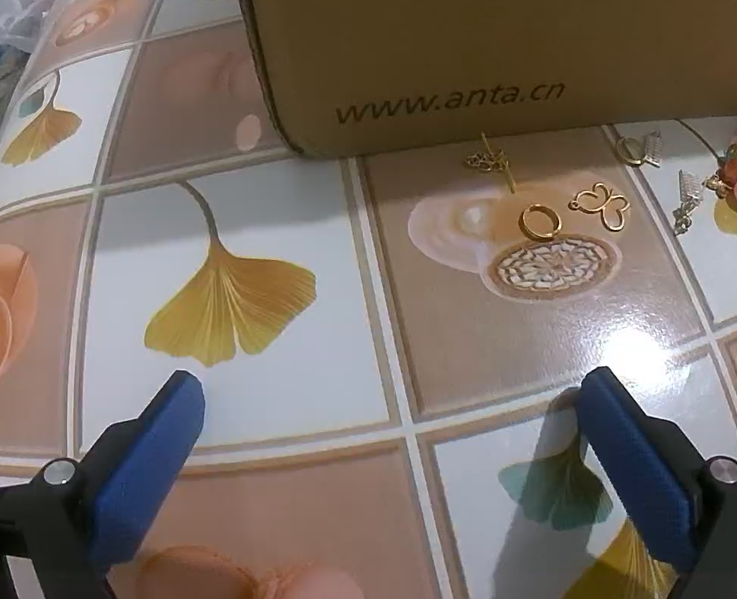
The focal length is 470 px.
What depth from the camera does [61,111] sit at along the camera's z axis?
175 mm

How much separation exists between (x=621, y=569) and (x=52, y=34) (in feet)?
1.240

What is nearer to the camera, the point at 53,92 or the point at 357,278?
the point at 357,278

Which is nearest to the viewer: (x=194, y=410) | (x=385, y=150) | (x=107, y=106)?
(x=194, y=410)

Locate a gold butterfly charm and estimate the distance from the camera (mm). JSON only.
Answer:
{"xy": [603, 206], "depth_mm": 140}

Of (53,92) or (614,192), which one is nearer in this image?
(614,192)

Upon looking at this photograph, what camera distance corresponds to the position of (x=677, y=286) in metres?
0.127

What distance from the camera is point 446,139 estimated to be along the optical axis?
0.154 meters

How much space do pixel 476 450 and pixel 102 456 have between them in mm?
86

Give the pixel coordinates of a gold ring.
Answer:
[541, 221]

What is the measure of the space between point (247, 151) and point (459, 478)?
126 millimetres

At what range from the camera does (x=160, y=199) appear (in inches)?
5.88

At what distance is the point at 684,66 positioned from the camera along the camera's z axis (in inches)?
5.42

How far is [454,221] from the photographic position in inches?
5.54

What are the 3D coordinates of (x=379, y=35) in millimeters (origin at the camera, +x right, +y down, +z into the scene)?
(3, -74, 117)

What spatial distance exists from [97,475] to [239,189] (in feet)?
0.349

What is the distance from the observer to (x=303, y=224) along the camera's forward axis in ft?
0.468

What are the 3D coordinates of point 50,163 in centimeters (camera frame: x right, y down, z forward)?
(-13.8, -5.4, 16.1)

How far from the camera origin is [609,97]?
14.7 centimetres
